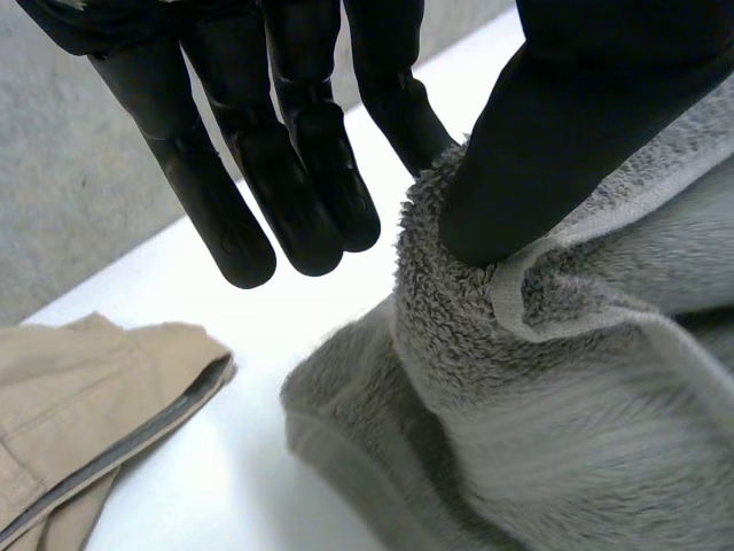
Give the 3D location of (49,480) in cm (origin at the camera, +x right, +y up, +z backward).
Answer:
(-17.0, -10.7, -23.8)

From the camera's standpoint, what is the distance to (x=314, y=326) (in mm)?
330

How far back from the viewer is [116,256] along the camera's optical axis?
0.589 m

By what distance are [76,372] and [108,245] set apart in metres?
0.360

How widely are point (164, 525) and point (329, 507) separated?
96 millimetres

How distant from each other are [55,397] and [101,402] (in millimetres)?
24

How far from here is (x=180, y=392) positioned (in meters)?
0.292

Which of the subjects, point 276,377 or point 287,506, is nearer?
point 287,506

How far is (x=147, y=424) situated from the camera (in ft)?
0.907

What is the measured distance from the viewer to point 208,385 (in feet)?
1.006

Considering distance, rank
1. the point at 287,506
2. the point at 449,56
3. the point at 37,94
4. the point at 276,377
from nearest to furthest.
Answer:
1. the point at 287,506
2. the point at 276,377
3. the point at 37,94
4. the point at 449,56

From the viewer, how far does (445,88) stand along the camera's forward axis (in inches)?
24.81

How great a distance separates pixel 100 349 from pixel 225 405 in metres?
0.088

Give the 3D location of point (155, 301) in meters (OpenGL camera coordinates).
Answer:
(-0.216, -0.022, -0.456)

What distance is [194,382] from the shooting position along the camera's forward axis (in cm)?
30.9

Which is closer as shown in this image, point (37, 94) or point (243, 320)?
point (243, 320)

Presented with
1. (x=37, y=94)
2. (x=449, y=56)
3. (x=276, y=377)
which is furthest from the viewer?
(x=449, y=56)

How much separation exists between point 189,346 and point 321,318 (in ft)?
0.308

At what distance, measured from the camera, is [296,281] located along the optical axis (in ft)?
1.264

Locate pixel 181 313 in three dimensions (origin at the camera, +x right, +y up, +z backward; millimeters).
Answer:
(-172, -32, -414)

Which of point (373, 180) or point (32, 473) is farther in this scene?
point (373, 180)

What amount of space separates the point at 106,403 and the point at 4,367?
57 mm

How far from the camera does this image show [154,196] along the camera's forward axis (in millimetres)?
594
